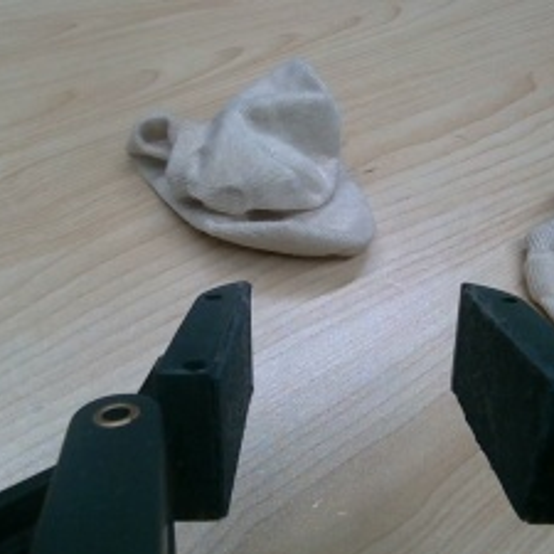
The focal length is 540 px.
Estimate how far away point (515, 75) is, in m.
0.300
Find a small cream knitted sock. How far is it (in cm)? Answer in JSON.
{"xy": [247, 173], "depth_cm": 19.0}
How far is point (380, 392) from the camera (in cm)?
17.1
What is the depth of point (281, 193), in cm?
19.5
